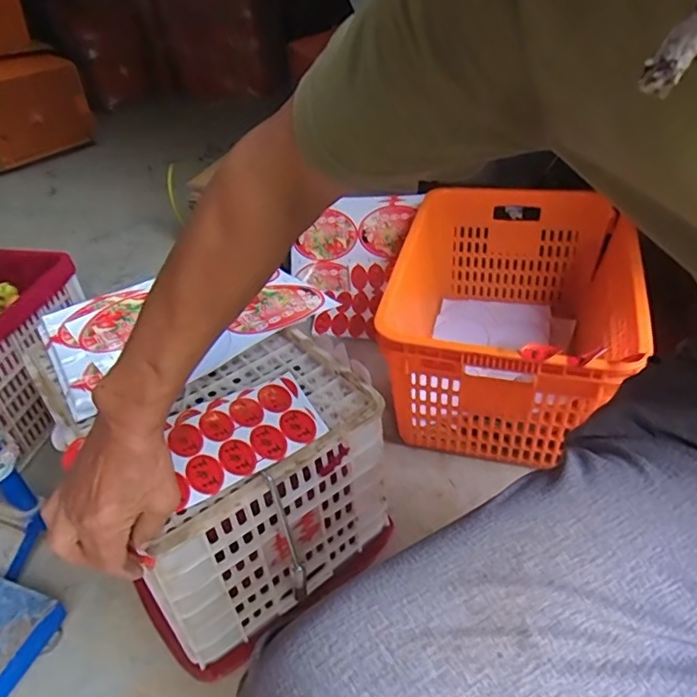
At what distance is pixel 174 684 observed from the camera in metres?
0.712

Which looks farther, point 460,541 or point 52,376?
point 52,376

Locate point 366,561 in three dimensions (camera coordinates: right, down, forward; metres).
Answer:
(0.026, 0.314, 0.806)

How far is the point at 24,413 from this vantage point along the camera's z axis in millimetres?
993

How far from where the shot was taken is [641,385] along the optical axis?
1.440 feet

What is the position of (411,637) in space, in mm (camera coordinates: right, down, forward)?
(27, 125, 236)

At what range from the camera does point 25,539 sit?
0.777m

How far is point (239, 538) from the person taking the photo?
2.025 ft

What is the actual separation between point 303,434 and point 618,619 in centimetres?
42.1

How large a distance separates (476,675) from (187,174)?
2.504 meters

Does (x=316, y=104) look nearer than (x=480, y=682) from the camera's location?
No

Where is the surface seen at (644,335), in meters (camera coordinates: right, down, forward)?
(0.401, -0.018, 0.740)

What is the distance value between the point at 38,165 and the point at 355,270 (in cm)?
184.3

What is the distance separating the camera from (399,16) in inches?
10.97

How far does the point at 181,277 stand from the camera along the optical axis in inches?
16.18

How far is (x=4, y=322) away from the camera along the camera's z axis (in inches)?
36.33

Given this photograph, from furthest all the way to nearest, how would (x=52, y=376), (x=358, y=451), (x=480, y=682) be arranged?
1. (x=52, y=376)
2. (x=358, y=451)
3. (x=480, y=682)

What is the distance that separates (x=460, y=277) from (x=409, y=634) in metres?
1.128

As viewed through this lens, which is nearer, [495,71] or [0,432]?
[495,71]

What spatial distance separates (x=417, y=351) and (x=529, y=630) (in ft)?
1.829

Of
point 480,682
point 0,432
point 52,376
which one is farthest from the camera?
point 0,432

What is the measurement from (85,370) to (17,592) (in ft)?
0.996

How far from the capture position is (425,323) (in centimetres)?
132.1
